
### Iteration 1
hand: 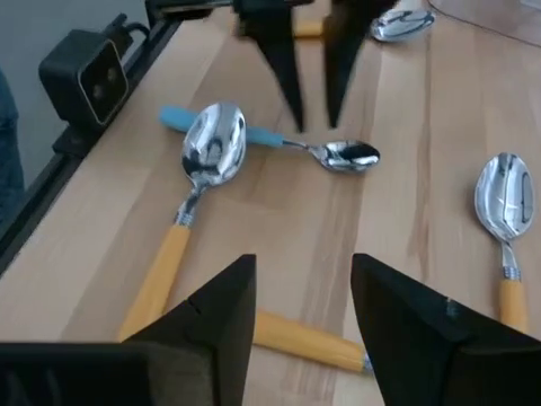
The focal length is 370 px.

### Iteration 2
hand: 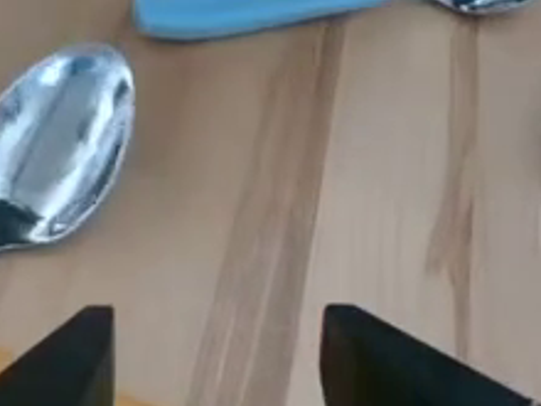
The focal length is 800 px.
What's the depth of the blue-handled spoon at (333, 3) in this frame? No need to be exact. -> about 272 mm
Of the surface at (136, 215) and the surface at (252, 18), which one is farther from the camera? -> the surface at (252, 18)
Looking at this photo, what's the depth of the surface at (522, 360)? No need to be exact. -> about 227 mm
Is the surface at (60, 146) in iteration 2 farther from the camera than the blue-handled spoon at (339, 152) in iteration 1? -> no
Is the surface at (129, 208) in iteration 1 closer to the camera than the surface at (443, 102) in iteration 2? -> yes
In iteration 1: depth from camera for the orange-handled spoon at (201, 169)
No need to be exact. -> about 230 mm
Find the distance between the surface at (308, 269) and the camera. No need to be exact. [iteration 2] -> about 224 mm
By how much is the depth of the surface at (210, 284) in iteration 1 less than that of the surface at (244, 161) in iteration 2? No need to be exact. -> 154 mm
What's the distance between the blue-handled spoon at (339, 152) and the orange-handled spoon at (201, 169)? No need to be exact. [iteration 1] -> about 95 mm
